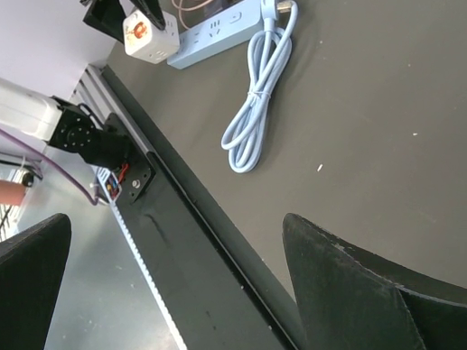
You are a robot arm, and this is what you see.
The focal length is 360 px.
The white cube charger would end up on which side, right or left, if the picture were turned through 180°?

Right

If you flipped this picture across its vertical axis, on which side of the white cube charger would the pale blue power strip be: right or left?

Left

